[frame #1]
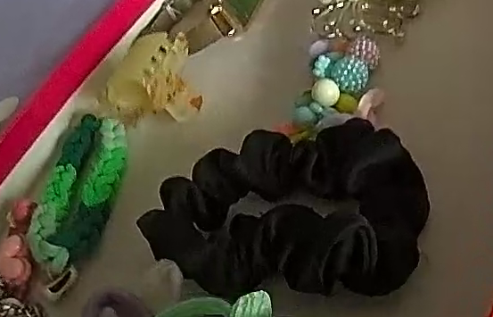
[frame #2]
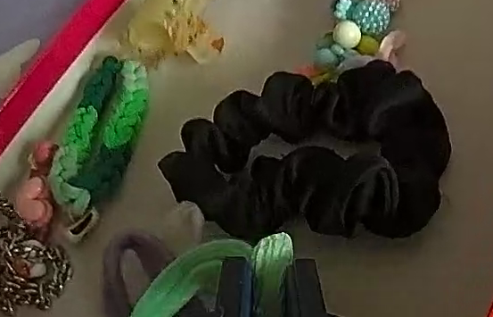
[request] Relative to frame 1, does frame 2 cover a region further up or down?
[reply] Down
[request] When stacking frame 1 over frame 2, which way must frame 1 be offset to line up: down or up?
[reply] Up
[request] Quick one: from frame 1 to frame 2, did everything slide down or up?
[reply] Up
